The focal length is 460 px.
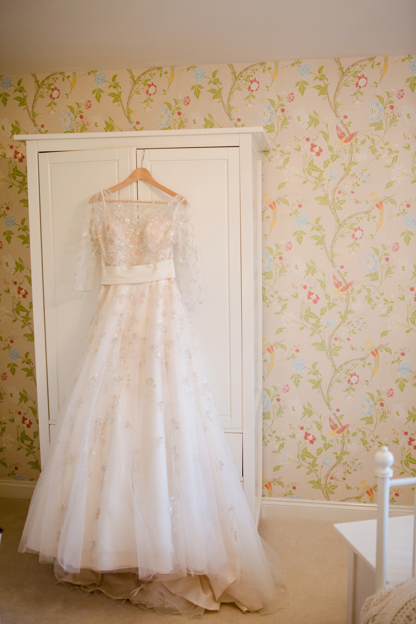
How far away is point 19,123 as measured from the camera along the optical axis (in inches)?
111

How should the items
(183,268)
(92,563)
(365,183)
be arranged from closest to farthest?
(92,563)
(183,268)
(365,183)

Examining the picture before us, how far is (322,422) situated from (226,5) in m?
2.19

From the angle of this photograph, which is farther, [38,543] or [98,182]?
[98,182]

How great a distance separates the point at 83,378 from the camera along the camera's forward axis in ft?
6.62

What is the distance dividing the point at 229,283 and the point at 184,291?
221mm

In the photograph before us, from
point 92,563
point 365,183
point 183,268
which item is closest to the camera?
point 92,563

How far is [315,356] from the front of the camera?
2.66 m

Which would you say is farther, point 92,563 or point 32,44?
point 32,44

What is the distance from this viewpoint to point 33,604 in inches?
79.0

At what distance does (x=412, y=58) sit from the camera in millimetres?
2459

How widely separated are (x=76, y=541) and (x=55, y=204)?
1532mm

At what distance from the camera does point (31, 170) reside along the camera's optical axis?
7.42 ft

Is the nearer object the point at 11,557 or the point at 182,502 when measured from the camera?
the point at 182,502

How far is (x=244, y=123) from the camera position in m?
2.62

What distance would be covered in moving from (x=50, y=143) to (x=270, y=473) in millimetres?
2199

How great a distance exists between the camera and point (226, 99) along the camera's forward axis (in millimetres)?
2613

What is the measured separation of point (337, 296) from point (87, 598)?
197 cm

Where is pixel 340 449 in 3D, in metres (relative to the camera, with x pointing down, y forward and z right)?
(0.81, 2.68, 0.78)

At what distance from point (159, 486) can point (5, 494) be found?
1776 millimetres

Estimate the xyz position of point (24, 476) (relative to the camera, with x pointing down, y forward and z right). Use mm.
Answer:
(1088, 3018, -1215)

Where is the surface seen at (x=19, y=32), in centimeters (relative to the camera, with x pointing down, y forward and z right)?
(-137, 223, -92)

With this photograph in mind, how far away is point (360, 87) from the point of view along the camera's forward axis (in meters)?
2.51
